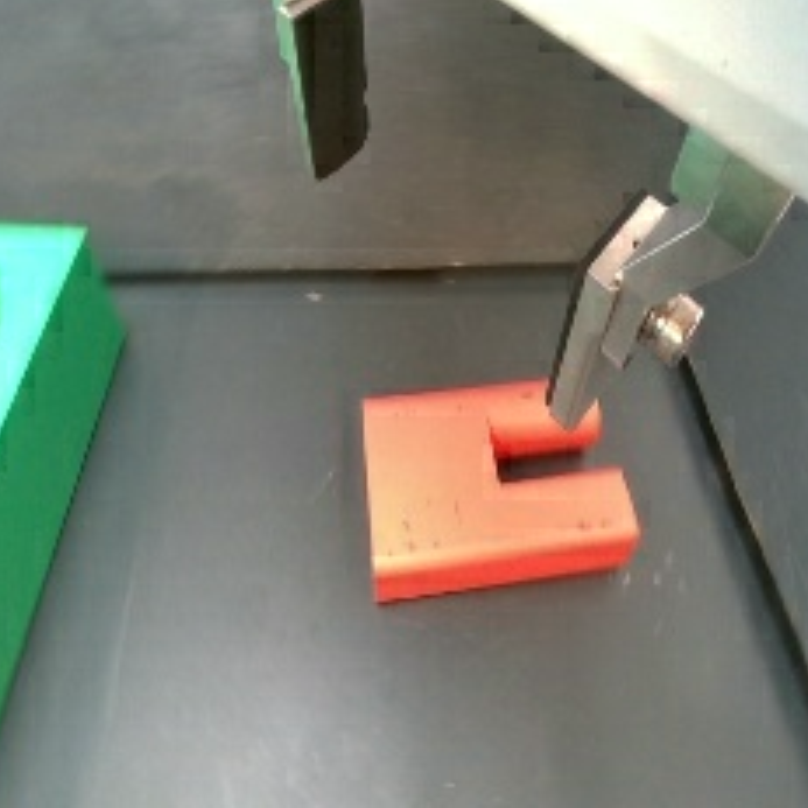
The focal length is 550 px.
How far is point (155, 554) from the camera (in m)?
0.215
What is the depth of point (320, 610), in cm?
20.8
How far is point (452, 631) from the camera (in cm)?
20.6
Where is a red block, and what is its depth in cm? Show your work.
Location: (442, 519)
Edge pixels: (372, 500), (622, 472)
Size in pixels = sqrt((622 - 372)^2 + (500 - 472)^2) = 252 px
Actual size ≈ 9.8 cm
Distance = focal length * actual size / size in pixels = 550 * 9.8 / 252 = 21.4 cm
